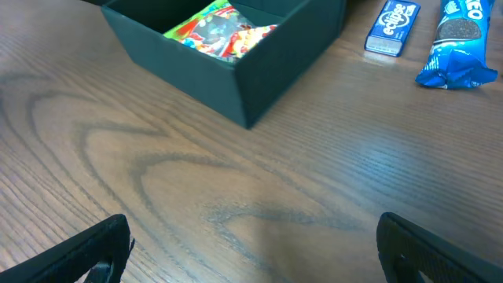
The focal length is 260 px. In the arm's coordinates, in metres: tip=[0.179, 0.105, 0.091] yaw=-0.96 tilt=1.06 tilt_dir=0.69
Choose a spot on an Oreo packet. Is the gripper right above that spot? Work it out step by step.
Oreo packet: pixel (454, 70)
Where the gripper would land: (270, 276)
Gap right in the image ~ 0.173 m
Gap up in the image ~ 0.156 m
Image right, in the arm's axes = (cos(yaw), sin(yaw)) = (cos(-0.96), sin(-0.96)) = (0.574, -0.819)
Image up, in the arm's axes = (-sin(yaw), cos(yaw)) = (0.819, 0.574)
Move = gap right * image right + gap up * image up = 0.173 * (0.574, -0.819) + 0.156 * (0.819, 0.574) = (0.227, -0.052) m
Goal = tip + move = (0.179, 0.105) + (0.227, -0.052) = (0.406, 0.053) m
Length of the move = sqrt(0.227**2 + (-0.052)**2) = 0.233 m
Lined up (within 0.02 m)? 0.233 >= 0.02, so no
